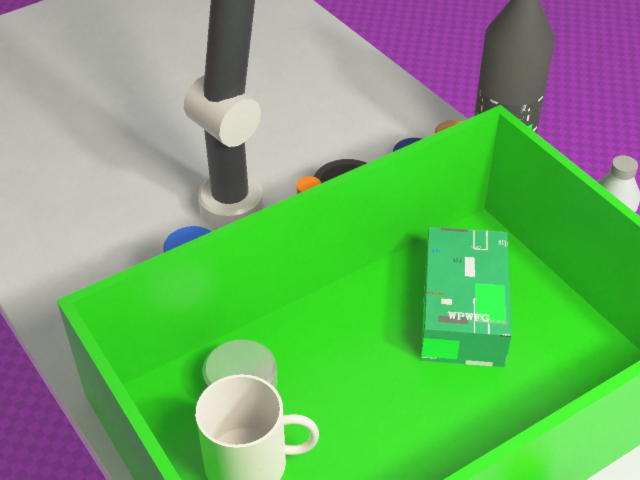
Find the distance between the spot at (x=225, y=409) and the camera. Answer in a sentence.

The camera's distance to the spot at (x=225, y=409) comes out to 107.8 cm.

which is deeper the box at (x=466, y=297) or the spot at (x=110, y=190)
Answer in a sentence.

Between the box at (x=466, y=297) and the spot at (x=110, y=190), the object deeper in the scene is the spot at (x=110, y=190).

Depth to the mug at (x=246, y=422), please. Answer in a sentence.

From the look of it, the mug at (x=246, y=422) is 110.6 cm from the camera.

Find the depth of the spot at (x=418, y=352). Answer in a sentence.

The camera's distance to the spot at (x=418, y=352) comes out to 119.1 cm.

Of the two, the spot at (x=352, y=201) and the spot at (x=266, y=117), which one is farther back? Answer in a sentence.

Of the spot at (x=352, y=201) and the spot at (x=266, y=117), the one sitting further away is the spot at (x=266, y=117).

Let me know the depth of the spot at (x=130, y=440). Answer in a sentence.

Seen from the camera, the spot at (x=130, y=440) lies at a depth of 97.4 cm.

